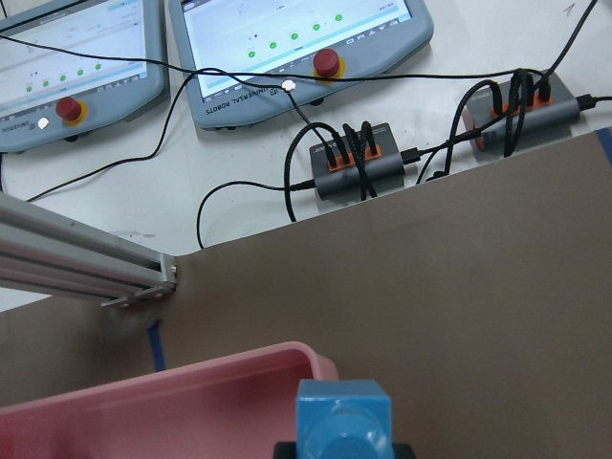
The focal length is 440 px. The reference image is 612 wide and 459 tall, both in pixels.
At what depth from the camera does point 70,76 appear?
0.612m

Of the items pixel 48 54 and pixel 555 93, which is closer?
pixel 555 93

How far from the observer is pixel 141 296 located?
15.02 inches

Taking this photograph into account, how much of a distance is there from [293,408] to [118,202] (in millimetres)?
372

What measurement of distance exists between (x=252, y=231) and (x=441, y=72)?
287mm

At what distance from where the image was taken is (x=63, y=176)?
60.9 centimetres

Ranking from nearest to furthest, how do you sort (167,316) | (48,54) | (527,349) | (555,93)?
(527,349)
(167,316)
(555,93)
(48,54)

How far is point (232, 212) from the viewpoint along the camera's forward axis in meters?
0.527

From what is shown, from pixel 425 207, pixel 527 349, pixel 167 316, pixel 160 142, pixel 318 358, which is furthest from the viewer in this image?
pixel 160 142

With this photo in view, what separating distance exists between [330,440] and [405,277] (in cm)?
23.3

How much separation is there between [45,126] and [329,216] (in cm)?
44.7

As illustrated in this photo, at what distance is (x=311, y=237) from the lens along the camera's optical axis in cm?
38.0

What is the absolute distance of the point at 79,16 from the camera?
2.095ft

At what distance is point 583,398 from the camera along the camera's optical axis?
303 millimetres

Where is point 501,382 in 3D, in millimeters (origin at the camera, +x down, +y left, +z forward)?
(111, -139, 317)

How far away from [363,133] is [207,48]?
27.5 cm

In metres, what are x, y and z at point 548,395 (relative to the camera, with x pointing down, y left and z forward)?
(0.117, -0.169, 0.308)

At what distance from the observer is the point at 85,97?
1.947 ft

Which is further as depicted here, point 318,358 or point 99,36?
point 99,36

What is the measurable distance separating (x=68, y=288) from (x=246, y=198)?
24.2 centimetres

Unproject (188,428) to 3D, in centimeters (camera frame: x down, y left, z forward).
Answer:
(16.3, 9.6, 35.9)

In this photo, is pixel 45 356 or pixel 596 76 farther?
pixel 596 76

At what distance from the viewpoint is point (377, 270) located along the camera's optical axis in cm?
35.9
